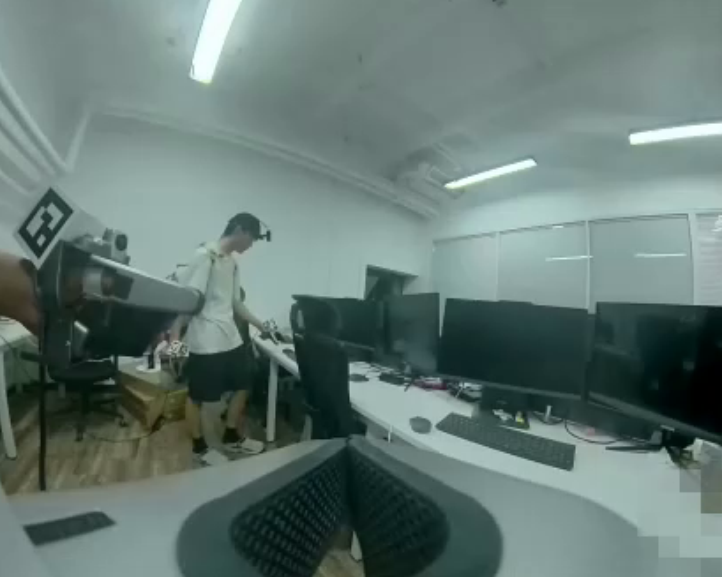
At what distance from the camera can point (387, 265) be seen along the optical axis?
4296mm

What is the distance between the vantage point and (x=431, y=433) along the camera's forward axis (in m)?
0.754

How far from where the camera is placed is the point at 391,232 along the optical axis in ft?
14.291

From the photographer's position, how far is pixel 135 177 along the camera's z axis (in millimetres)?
2199

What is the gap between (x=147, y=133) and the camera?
7.343 feet

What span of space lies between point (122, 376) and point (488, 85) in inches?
182.28

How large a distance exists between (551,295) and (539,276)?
12.01 inches

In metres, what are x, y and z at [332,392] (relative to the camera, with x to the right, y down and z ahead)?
(-0.105, 0.392, 0.952)

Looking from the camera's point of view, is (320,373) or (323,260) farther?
(323,260)

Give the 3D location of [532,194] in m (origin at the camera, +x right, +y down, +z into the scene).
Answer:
(2.377, -1.321, 3.297)

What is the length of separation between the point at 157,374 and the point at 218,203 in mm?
1944

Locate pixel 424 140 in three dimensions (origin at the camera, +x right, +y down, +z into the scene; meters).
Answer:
(0.908, -2.110, 3.516)

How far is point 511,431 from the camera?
28.56 inches

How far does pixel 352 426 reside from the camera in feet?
3.069

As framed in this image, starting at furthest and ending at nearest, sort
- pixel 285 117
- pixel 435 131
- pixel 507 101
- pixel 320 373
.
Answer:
pixel 435 131 > pixel 285 117 > pixel 507 101 > pixel 320 373

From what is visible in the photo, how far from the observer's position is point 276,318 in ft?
10.391

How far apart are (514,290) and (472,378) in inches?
117.04

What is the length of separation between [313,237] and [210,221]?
4.306ft

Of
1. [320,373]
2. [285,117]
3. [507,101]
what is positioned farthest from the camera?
[285,117]

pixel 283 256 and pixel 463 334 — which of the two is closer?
pixel 463 334

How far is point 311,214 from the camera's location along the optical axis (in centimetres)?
350.3

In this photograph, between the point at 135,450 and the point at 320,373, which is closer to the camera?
the point at 320,373

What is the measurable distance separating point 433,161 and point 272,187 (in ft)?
8.037
